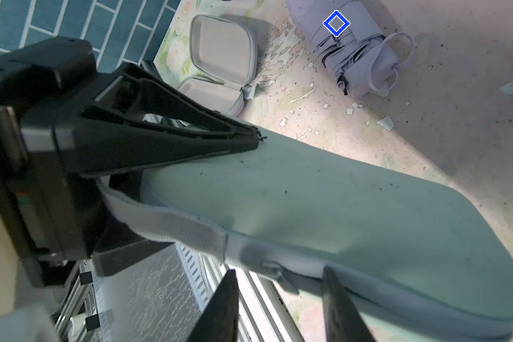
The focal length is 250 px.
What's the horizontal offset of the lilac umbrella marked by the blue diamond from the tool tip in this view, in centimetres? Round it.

7 cm to the right

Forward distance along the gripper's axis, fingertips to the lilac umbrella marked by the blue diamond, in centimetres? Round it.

22 cm

